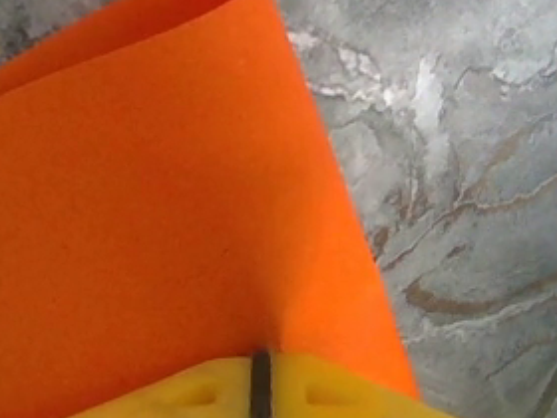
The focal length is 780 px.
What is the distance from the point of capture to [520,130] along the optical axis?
0.117 m

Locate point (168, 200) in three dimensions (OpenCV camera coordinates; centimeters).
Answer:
(-1.1, -0.1, 7.5)

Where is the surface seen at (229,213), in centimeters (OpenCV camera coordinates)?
(-0.5, 0.0, 7.9)

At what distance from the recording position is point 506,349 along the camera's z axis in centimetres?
13.3

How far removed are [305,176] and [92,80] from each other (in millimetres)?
27

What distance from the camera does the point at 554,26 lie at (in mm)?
115

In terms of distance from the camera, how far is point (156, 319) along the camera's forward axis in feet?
0.259

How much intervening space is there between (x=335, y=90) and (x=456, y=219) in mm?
33

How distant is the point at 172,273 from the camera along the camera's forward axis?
0.078m

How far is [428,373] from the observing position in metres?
0.121

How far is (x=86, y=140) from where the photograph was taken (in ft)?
0.224

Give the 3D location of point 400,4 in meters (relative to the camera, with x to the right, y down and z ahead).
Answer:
(0.015, -0.025, 0.094)

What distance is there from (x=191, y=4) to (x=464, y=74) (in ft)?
0.156

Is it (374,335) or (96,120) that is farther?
(374,335)

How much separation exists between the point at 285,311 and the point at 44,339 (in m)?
0.027

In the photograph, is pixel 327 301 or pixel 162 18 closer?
pixel 162 18

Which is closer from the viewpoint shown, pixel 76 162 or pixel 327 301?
pixel 76 162

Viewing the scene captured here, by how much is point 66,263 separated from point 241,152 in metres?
0.020

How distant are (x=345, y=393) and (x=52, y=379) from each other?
29 millimetres

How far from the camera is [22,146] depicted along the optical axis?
0.065 m

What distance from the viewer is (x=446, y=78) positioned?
0.338ft
